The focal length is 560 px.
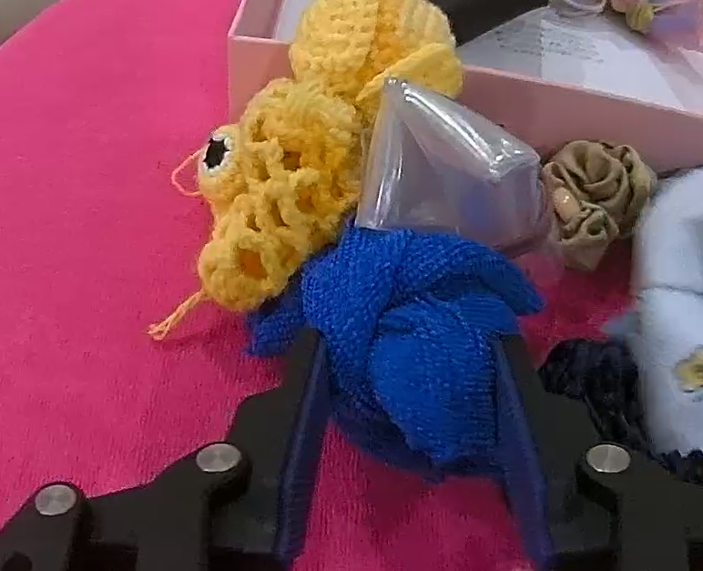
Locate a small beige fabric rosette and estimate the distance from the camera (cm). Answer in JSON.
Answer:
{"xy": [596, 191], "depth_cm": 19.9}

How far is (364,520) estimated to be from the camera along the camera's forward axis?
156mm

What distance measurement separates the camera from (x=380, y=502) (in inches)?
6.27

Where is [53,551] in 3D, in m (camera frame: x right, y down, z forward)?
(-0.041, 0.038, 0.066)

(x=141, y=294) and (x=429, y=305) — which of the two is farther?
(x=141, y=294)

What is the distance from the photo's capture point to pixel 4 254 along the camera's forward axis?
0.608ft

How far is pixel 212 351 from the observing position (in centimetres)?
17.9

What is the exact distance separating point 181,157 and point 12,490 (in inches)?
5.46

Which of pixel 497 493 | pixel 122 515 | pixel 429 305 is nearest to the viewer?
pixel 122 515

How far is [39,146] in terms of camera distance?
21.4cm

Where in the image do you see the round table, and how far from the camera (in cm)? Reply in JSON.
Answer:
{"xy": [22, 300], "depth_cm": 17.8}

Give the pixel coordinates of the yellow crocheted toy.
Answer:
(305, 154)

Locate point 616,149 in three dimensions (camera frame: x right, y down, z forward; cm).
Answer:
(10.3, -5.1, 20.7)

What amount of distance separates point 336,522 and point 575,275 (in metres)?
0.13

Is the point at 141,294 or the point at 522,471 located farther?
the point at 141,294

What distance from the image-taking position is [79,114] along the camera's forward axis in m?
0.23

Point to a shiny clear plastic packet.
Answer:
(451, 171)

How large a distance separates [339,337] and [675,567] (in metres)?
0.08

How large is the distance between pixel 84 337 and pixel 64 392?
0.02 meters

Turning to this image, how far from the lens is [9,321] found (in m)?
0.17

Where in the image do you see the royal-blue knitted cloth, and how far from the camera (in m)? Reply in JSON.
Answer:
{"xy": [404, 336], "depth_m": 0.123}

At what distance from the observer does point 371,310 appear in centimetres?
12.5
